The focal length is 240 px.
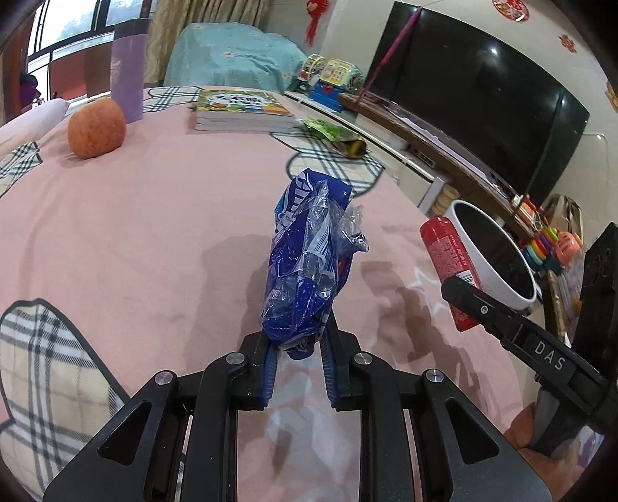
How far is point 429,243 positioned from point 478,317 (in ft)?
0.247

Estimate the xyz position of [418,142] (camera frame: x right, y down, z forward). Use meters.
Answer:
(0.586, -0.539, 0.951)

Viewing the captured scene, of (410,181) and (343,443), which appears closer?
(343,443)

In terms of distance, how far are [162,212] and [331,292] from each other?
0.167m

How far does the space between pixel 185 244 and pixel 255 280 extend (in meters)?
0.062

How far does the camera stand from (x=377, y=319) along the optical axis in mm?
167

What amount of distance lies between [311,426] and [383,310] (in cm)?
10.3

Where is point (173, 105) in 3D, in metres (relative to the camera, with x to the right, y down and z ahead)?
(-0.246, -0.297, 0.362)

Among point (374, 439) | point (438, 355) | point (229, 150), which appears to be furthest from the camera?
point (229, 150)

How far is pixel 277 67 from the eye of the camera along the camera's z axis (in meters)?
1.265

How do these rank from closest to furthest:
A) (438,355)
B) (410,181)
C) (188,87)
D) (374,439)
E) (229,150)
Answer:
1. (374,439)
2. (438,355)
3. (229,150)
4. (188,87)
5. (410,181)

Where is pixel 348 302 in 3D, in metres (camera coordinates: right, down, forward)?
(0.038, 0.036, 0.171)

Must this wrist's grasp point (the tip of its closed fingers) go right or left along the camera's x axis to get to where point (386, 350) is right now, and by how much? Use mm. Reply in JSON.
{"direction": "right", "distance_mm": 63}

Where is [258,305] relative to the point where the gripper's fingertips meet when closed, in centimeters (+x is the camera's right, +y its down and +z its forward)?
(-2.5, -0.1, 2.3)

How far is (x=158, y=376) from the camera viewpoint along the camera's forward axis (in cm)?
6.6

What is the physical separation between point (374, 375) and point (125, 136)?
0.404m

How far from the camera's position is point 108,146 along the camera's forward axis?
8.54 inches

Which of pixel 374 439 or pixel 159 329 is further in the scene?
pixel 159 329

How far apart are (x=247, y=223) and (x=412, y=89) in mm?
1369

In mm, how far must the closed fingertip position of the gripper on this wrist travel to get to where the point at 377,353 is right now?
67

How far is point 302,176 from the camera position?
128mm

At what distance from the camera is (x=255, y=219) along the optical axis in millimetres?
206

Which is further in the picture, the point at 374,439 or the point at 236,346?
the point at 236,346

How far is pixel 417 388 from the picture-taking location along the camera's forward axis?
63mm

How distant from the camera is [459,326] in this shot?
0.132 metres

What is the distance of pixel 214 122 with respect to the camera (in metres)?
0.304

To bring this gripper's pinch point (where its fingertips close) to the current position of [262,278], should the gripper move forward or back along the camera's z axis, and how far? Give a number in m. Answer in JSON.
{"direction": "forward", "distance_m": 0.038}
